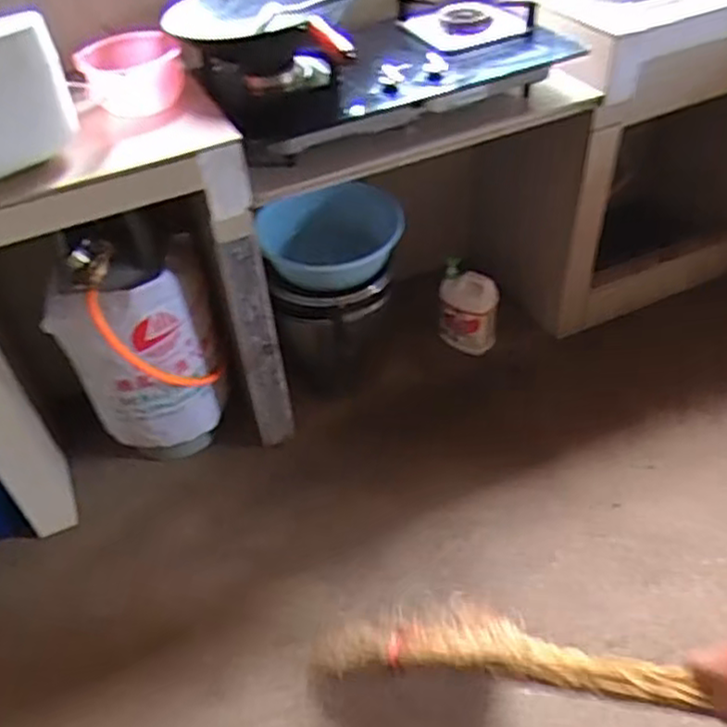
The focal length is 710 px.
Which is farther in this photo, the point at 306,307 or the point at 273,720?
the point at 306,307

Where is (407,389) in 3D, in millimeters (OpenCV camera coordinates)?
(121, 74, 1987)

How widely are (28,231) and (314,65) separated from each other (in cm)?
67.3

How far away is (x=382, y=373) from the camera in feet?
6.296

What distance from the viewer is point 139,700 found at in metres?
1.373

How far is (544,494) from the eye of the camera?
1699mm

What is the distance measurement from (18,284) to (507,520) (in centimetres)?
123.9

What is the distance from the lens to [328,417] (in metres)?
1.854

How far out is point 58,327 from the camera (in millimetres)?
1492

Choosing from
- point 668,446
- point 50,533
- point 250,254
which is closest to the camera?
point 250,254

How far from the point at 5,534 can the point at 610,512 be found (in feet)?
4.659

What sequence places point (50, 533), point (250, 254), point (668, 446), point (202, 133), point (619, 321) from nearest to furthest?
point (202, 133) < point (250, 254) < point (50, 533) < point (668, 446) < point (619, 321)

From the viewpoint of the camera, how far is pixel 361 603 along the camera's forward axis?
1.466m

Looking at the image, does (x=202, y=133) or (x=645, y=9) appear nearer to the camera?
(x=202, y=133)

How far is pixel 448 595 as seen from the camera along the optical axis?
1479 millimetres

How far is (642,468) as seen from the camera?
69.47 inches

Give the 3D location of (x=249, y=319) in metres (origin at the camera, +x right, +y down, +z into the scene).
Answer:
(-0.253, -0.098, 1.568)

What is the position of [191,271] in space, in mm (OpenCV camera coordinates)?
(-378, -200, 1551)

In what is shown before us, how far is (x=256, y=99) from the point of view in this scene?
151.4 centimetres

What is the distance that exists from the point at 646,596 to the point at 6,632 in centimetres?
137.2

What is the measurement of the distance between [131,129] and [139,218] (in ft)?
0.524

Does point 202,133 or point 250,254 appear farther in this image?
point 250,254

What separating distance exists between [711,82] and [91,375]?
1.622 m
